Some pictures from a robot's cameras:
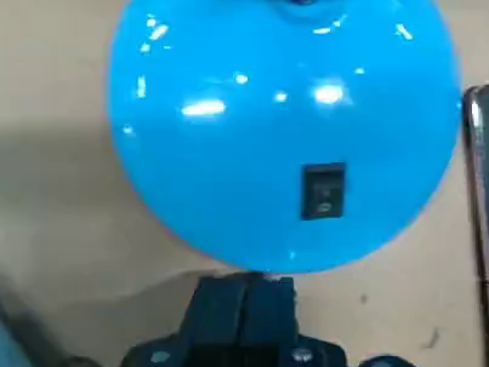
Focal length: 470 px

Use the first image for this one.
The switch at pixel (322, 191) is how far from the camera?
approx. 15.6 centimetres
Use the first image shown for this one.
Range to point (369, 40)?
approx. 17.8 centimetres
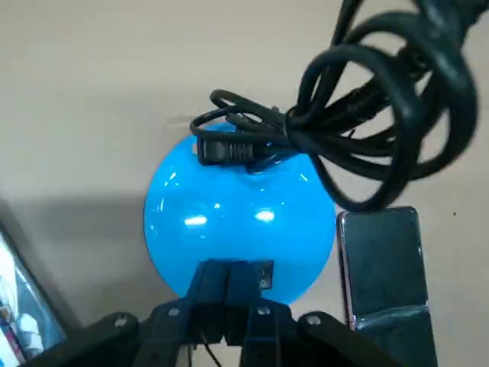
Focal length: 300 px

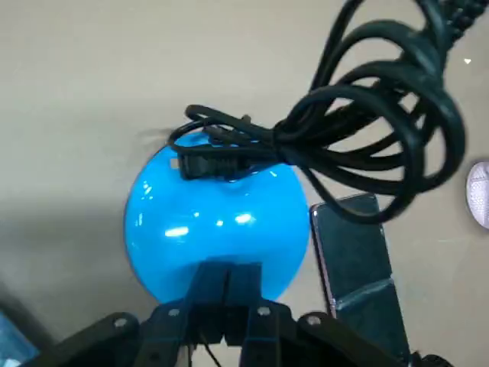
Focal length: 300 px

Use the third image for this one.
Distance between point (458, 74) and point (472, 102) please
approx. 4.0 centimetres
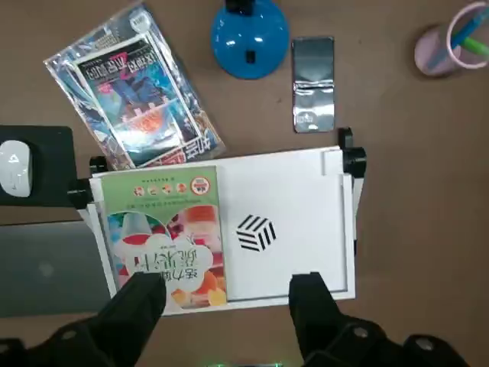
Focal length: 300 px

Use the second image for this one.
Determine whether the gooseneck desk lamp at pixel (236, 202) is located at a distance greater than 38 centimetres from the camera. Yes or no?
no
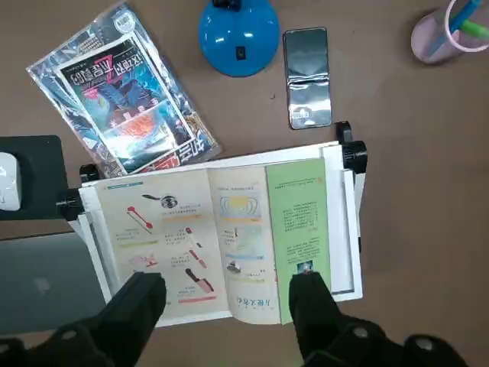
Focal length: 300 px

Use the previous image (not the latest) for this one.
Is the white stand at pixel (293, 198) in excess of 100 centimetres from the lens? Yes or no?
no
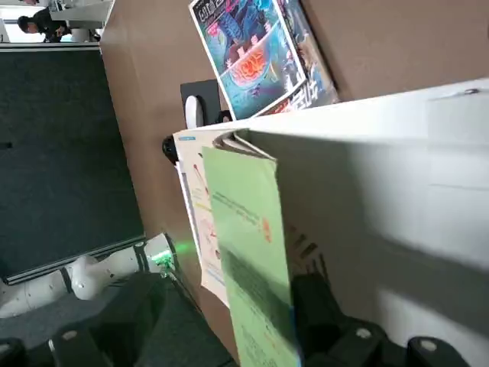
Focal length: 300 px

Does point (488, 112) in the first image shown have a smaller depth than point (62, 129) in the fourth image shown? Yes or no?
yes
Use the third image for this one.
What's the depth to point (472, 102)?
approx. 36.7 centimetres
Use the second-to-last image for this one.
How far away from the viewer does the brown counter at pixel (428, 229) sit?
approx. 58.6 centimetres
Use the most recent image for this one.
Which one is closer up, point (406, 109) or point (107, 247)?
point (406, 109)
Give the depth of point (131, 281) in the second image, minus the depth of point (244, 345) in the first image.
8.2 centimetres
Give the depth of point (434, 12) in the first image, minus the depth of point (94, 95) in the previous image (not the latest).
-31.2 centimetres
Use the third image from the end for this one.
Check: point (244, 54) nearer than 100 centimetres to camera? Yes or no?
yes
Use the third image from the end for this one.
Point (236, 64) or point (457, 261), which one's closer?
point (236, 64)
